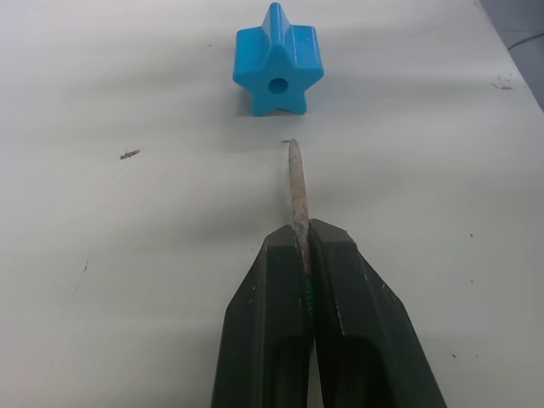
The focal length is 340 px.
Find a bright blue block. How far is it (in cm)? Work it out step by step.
Location: (278, 64)
Endpoints: (235, 60), (320, 56)
Apparent span = √((320 - 235)² + (60 - 56)²) = 85 px
Actual span ≈ 3.2 cm
Depth = focal length · actual span / apparent span = 340 · 3.2 / 85 = 12.8 cm
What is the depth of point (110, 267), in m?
0.11
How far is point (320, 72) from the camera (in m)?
0.12
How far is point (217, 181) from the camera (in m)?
0.12
